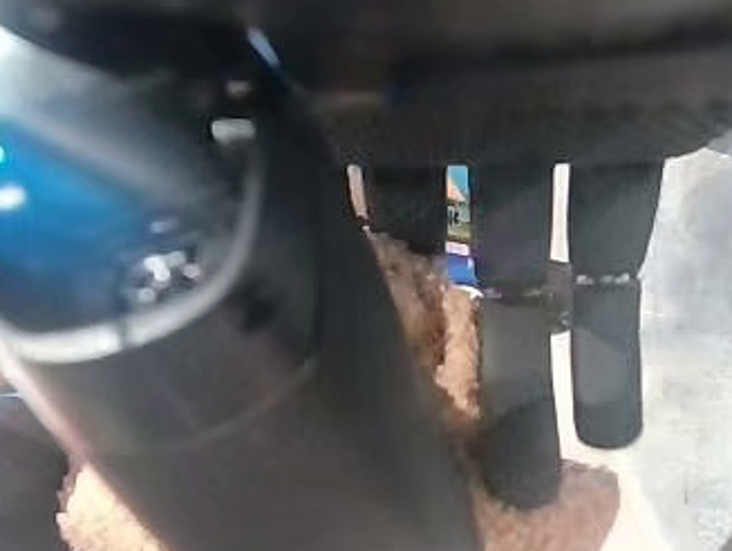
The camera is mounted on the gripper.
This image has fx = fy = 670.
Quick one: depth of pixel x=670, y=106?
63 mm
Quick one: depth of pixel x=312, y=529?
70 mm
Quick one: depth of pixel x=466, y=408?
101 mm
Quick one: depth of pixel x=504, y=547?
99 mm
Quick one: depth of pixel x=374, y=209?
106 mm
